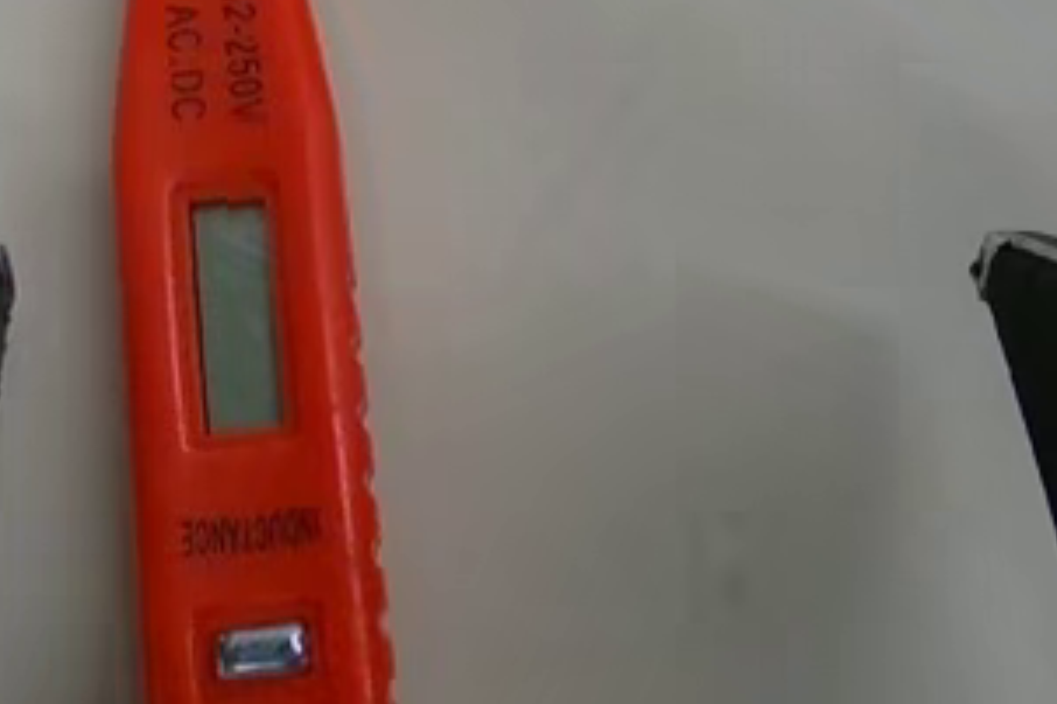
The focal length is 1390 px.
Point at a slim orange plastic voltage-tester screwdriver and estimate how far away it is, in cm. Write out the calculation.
Position in the image: (253, 404)
Edges: (121, 239), (344, 217)
Span in pixels = sqrt((344 - 121)^2 + (239 - 217)^2) = 224 px
True span ≈ 1.7 cm
Depth = focal length * true span / span in pixels = 1390 * 1.7 / 224 = 10.5 cm
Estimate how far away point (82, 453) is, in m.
0.10
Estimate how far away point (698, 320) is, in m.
0.11
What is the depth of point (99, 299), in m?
0.10
